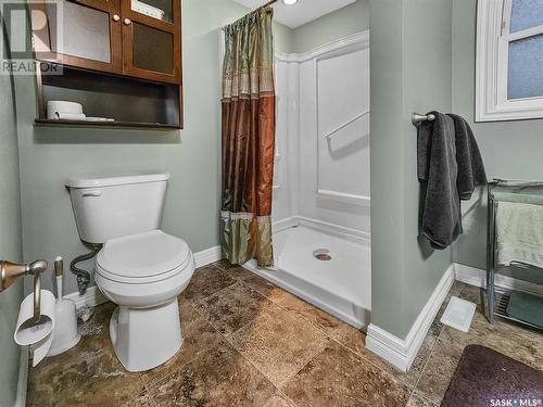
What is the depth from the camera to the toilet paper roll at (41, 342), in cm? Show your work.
Edge pixels: (49, 290), (32, 366)
Actual size across the line of sight ≈ 19.8 cm
Apparent size = √((49 − 32)² + (366 − 290)²) = 78 px
Focal length ≈ 270 px
Depth = focal length × actual size ÷ apparent size = 270 × 19.8 ÷ 78 = 68.5 cm
